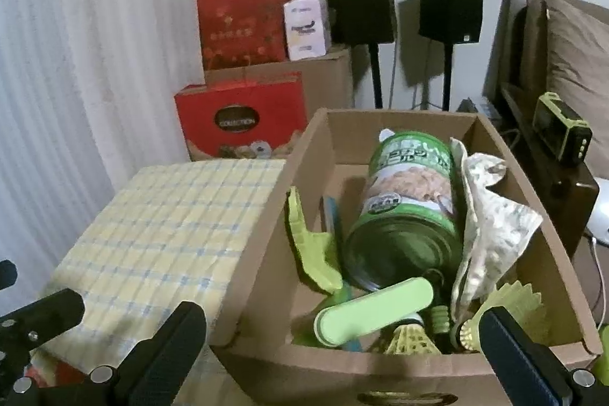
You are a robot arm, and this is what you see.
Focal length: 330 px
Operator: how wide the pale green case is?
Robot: 0.029 metres
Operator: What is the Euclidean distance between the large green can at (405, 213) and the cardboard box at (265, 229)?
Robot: 0.107 metres
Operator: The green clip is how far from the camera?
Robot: 0.303 metres
